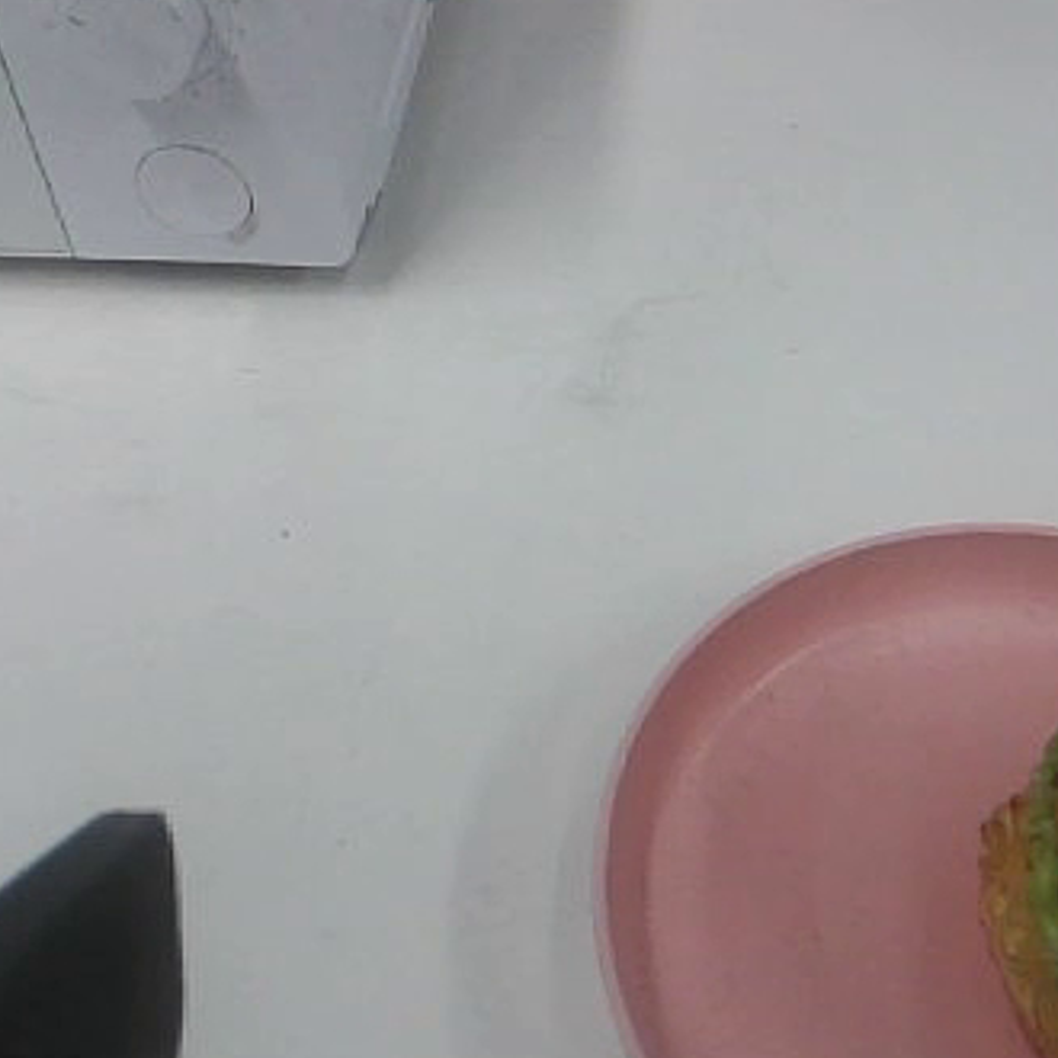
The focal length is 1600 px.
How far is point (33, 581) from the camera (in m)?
0.457
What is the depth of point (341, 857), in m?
0.396
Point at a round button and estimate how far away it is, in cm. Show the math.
Location: (190, 190)
Endpoints: (139, 190), (248, 190)
Size in pixels = 248 - 139 = 109 px
True size: about 3.5 cm
Depth = focal length * true size / size in pixels = 1600 * 3.5 / 109 = 51.4 cm
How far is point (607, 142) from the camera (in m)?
0.597
